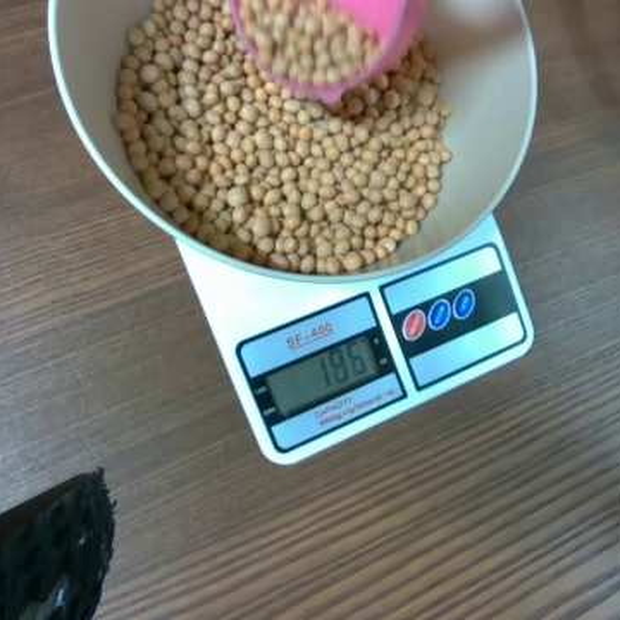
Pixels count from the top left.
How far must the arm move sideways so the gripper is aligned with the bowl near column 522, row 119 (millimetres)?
The arm's lateral step to align the jaws with the bowl near column 522, row 119 is 54 millimetres right.
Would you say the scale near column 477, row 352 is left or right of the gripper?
Horizontally, the scale near column 477, row 352 is offset from the gripper to the right.
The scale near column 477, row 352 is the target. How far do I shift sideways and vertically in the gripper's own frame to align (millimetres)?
The in-plane displacement from the gripper axis to the scale near column 477, row 352 amounts to 48 millimetres right and 73 millimetres down.
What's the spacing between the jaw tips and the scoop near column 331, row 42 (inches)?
The Euclidean distance from the gripper fingertips to the scoop near column 331, row 42 is 6.8 inches.
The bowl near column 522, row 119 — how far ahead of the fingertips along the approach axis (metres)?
To be level with the bowl near column 522, row 119, the gripper must still advance 0.156 metres.
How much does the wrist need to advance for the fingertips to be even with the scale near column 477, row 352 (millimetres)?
Projected onto the approach axis, the distance from the fingertips to the scale near column 477, row 352 comes to 178 millimetres.
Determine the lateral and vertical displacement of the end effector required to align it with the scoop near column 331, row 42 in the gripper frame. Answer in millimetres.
The in-plane displacement from the gripper axis to the scoop near column 331, row 42 amounts to 19 millimetres left and 71 millimetres up.
